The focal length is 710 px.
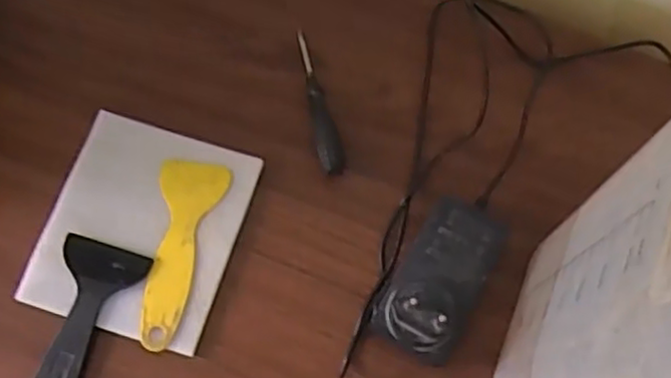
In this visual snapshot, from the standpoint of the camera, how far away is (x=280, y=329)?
1.498 feet

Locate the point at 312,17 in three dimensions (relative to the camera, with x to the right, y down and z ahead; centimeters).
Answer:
(-1.7, -12.5, 51.8)

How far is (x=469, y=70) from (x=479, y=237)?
12.4 cm

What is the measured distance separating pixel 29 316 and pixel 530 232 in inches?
12.95

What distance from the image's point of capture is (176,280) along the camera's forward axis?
1.504ft

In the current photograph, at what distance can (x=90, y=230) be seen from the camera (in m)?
0.46

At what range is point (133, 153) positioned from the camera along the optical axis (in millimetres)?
477

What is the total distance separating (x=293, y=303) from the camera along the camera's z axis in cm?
46.3

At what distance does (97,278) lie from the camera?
45.4cm

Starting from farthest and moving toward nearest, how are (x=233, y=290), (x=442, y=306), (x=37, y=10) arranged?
1. (x=37, y=10)
2. (x=233, y=290)
3. (x=442, y=306)

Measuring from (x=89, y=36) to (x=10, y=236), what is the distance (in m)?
0.15

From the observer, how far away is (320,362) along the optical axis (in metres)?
0.45

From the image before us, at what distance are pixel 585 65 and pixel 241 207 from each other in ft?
0.85

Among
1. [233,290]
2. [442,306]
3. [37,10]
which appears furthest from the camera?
[37,10]

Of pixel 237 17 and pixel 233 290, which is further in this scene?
pixel 237 17

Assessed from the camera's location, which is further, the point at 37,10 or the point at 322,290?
the point at 37,10

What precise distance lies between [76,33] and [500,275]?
342mm

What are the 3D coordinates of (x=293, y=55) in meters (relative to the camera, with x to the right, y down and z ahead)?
(-0.030, -0.095, 0.507)

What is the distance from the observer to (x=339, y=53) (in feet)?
1.68

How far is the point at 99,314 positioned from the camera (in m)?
0.45

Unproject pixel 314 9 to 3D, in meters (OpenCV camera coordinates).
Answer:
(-0.015, -0.132, 0.520)

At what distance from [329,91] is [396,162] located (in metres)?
0.07

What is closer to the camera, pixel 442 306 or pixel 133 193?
pixel 442 306
